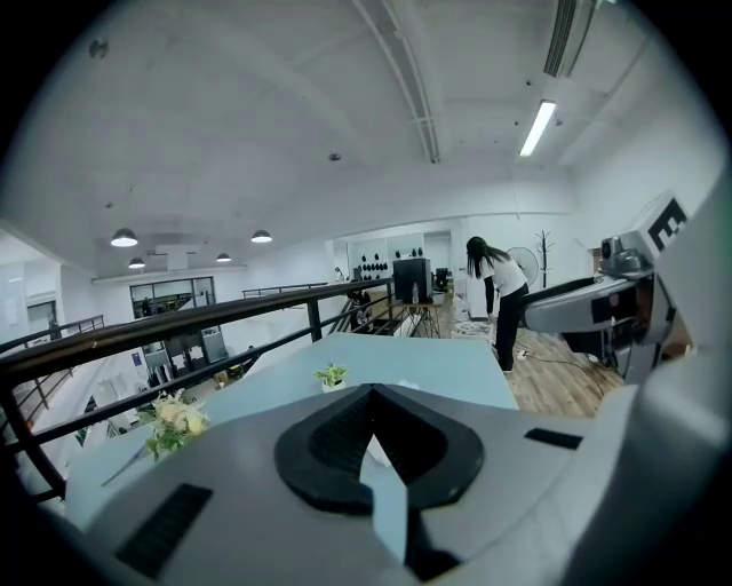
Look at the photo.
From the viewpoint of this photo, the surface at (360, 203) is 11.9 feet away.
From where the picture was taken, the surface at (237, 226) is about 14.0 feet away.
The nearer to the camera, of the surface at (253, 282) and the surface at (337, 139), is the surface at (337, 139).
